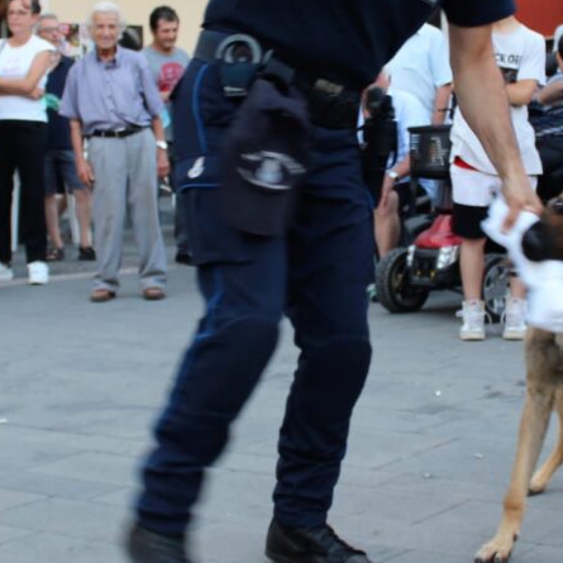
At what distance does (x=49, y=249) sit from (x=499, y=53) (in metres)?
6.35

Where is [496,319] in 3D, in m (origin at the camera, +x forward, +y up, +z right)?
(8.76, -0.22, 1.25)

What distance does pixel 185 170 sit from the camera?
3.73 m

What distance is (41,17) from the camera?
12.7 m

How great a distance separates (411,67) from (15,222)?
244 inches

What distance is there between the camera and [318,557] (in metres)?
3.95

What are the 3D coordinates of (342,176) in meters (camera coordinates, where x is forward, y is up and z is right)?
(3.86, 0.27, 0.16)

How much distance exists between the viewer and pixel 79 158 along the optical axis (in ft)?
34.0

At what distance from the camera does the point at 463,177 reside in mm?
8011

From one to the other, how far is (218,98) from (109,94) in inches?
251

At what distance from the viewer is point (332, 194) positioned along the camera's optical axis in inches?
151

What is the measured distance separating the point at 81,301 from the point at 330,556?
6.33 m

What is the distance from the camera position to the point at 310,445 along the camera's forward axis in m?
3.99

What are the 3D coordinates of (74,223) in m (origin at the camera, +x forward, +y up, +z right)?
(13.65, 0.53, -1.87)

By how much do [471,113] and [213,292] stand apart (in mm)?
971

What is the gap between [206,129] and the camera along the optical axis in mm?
3695

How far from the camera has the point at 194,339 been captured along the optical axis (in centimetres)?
367
